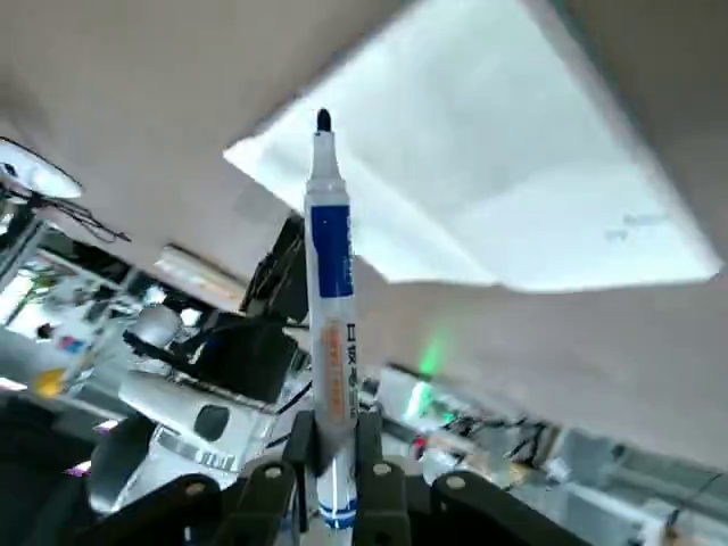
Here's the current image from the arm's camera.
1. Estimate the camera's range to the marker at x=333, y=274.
Maybe 0.132 m.
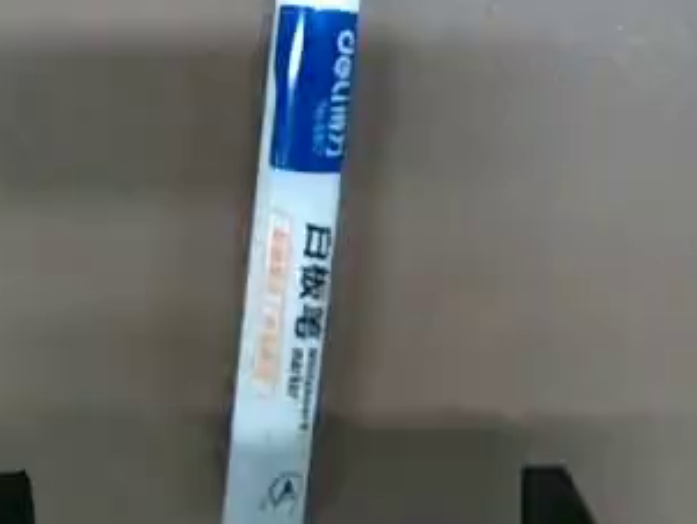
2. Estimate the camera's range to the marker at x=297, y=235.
Maybe 0.159 m.
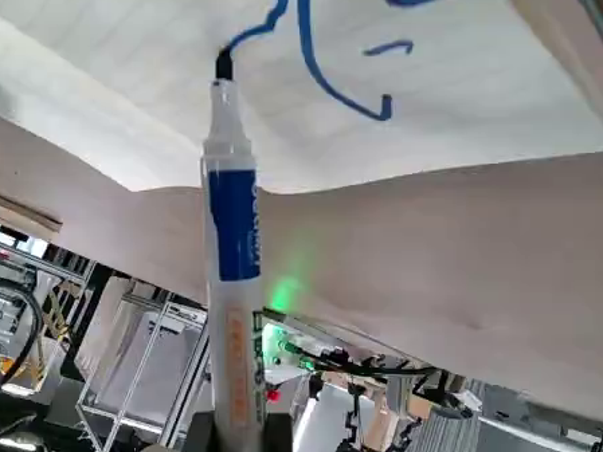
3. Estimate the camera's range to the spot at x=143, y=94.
Maybe 0.175 m.
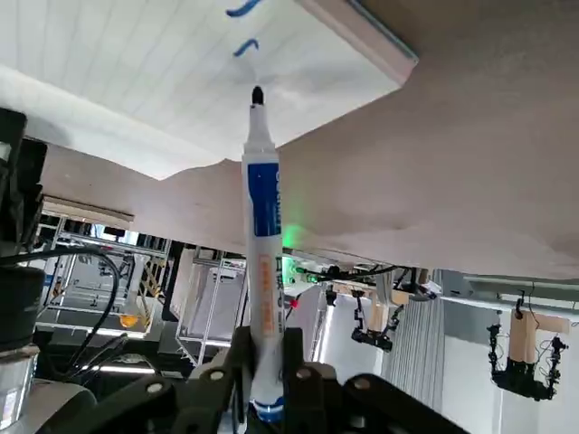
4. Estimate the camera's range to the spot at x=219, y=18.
Maybe 0.107 m.
